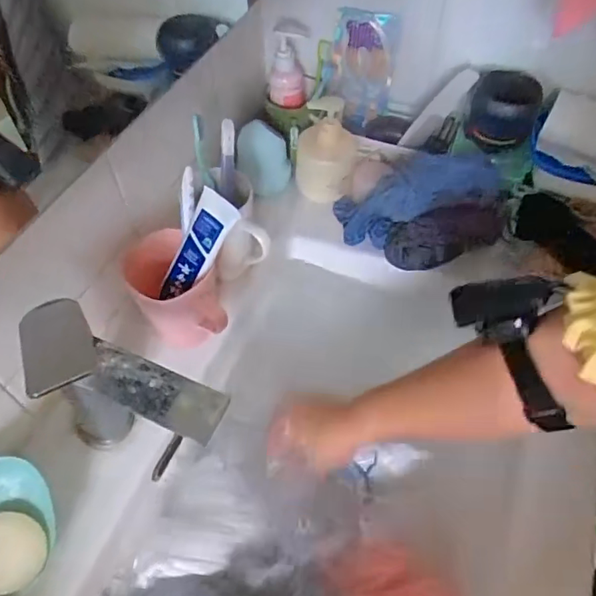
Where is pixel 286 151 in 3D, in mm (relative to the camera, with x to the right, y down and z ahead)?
(-15, -198, 688)

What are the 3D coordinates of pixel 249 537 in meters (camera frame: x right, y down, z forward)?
(-0.047, 0.230, 0.517)

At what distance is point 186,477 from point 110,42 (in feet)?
2.025

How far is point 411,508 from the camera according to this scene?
537 millimetres

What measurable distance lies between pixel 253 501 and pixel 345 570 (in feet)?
0.353

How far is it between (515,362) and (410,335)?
0.276 m

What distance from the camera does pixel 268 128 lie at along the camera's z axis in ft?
2.157

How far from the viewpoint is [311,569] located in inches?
19.68

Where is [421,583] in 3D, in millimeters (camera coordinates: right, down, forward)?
(113, 259, 493)

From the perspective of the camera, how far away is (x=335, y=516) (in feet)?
1.754

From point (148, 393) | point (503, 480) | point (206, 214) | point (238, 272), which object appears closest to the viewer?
point (148, 393)

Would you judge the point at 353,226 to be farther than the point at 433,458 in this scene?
Yes

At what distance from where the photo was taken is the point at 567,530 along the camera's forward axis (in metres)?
0.496

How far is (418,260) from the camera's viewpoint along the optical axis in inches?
23.12

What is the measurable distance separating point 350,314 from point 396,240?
124 millimetres

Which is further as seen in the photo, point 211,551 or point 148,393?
point 211,551

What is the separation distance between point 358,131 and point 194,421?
0.456m

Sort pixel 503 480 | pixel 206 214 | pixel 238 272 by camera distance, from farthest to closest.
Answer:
pixel 238 272 → pixel 503 480 → pixel 206 214

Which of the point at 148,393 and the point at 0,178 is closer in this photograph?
the point at 148,393

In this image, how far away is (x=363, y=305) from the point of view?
67.0cm

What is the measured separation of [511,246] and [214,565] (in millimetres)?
464

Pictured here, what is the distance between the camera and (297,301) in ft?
2.182

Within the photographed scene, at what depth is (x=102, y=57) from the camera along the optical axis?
0.738 metres
